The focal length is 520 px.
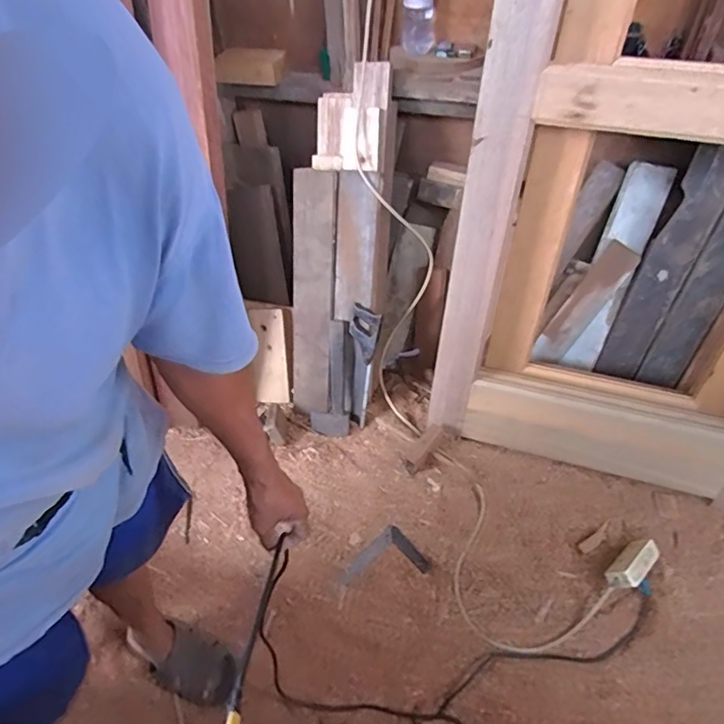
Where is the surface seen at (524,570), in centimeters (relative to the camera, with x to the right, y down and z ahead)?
(37.1, 47.8, 118.2)

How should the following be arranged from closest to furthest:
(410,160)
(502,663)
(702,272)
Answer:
(502,663) → (702,272) → (410,160)

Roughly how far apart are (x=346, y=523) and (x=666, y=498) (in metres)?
0.800

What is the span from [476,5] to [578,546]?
1281mm

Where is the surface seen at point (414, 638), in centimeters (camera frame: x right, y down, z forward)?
(11.3, 59.5, 111.4)

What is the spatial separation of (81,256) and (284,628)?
1.061 m

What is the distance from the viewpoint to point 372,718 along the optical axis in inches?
41.00

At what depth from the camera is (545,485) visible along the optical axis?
51.79 inches

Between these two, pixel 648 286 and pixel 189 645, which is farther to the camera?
pixel 648 286

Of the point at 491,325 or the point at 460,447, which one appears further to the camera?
the point at 460,447

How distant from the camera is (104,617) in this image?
1165 millimetres

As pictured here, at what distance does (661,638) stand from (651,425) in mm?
453

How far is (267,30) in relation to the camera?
4.526 feet

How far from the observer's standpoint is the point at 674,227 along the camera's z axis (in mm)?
1208

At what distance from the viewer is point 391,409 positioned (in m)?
1.472

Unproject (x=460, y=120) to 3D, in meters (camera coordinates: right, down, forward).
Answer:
(0.258, -0.631, 1.351)

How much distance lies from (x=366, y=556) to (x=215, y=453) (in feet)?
1.683

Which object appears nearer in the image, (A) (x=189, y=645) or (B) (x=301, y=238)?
(A) (x=189, y=645)

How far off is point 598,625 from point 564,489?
0.315 m

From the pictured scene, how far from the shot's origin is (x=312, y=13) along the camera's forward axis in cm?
126.2

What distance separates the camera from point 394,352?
5.259ft

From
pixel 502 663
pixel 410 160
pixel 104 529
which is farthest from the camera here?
pixel 410 160

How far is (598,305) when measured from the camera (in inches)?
53.99
